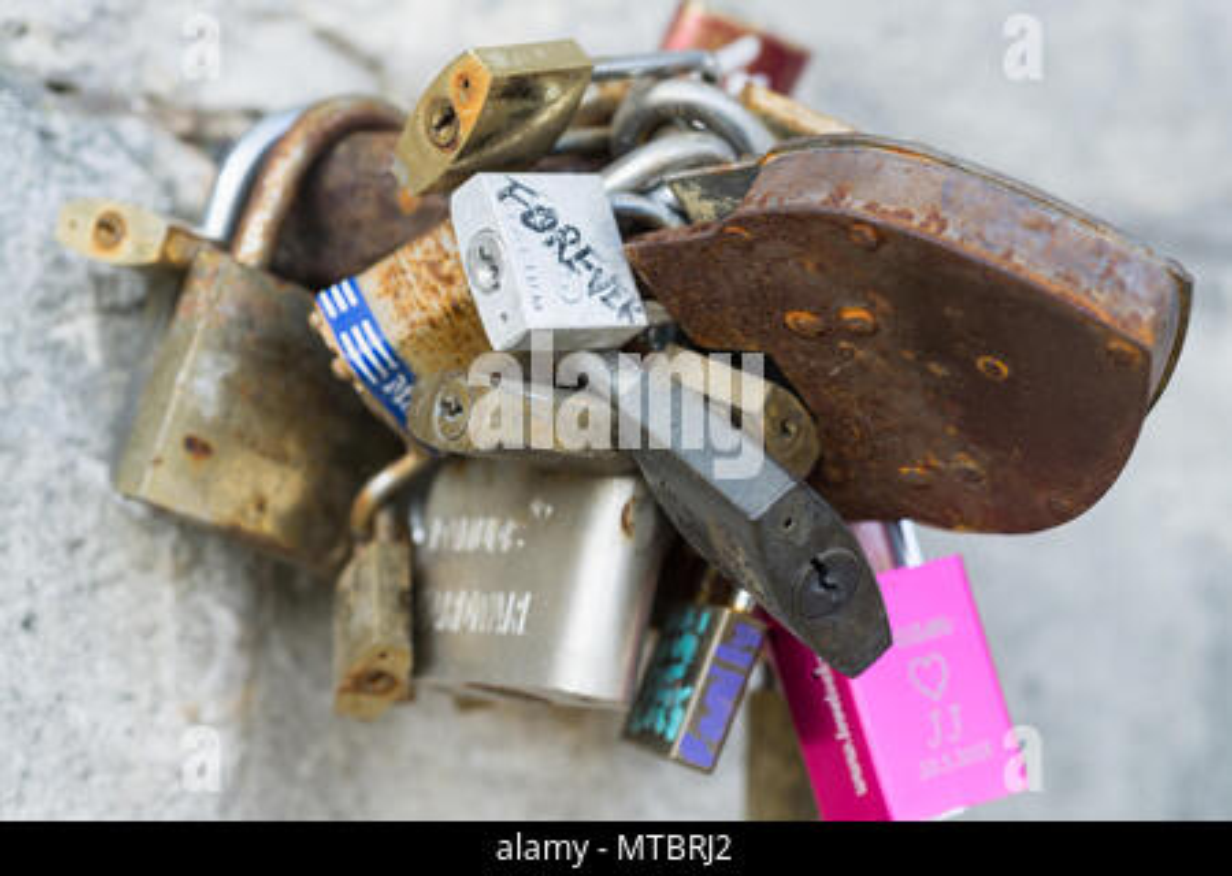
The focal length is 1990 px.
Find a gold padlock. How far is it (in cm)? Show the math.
Position in the image: (242, 368)
Edges: (264, 548), (291, 127)
Size in the image = √((291 − 264)² + (548 − 127)²) = 422 px
Physical size ≈ 8.2 cm
Depth = focal length × physical size ÷ size in the image = 1990 × 8.2 ÷ 422 = 38.7 cm
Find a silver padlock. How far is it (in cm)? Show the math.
Position in the image: (535, 581)
Edges: (414, 557), (650, 603)
Size in the image = √((650 − 414)² + (603 − 557)²) = 240 px
Physical size ≈ 4.4 cm
Depth = focal length × physical size ÷ size in the image = 1990 × 4.4 ÷ 240 = 36.5 cm
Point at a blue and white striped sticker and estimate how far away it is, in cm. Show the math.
Position in the image: (368, 346)
Edges: (332, 286), (403, 425)
Size in the image = √((403 − 332)² + (425 − 286)²) = 156 px
Physical size ≈ 2.8 cm
Depth = focal length × physical size ÷ size in the image = 1990 × 2.8 ÷ 156 = 35.7 cm
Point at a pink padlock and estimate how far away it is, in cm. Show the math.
Position in the image: (904, 704)
Edges: (893, 529), (896, 819)
Size in the image = √((896 − 893)² + (819 − 529)²) = 290 px
Physical size ≈ 5.3 cm
Depth = focal length × physical size ÷ size in the image = 1990 × 5.3 ÷ 290 = 36.4 cm
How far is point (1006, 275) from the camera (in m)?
0.29
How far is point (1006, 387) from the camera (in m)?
0.31
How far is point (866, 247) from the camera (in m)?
0.30
